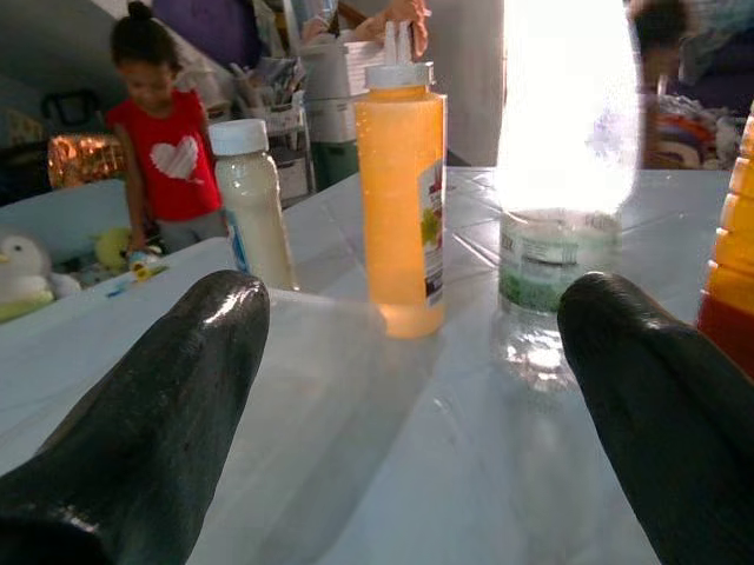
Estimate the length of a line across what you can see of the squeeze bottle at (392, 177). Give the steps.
Actual size ~ 4.8 cm
Edge pixels: (361, 177), (443, 177)
Apparent size = 443 - 361 = 82 px
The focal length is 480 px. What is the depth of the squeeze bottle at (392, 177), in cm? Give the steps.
Distance = focal length * actual size / apparent size = 480 * 4.8 / 82 = 28.1 cm
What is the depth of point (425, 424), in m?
0.243
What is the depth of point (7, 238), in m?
1.082
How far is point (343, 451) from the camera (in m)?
0.228
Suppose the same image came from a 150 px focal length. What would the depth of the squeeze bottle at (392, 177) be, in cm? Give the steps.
Distance = focal length * actual size / apparent size = 150 * 4.8 / 82 = 8.8 cm
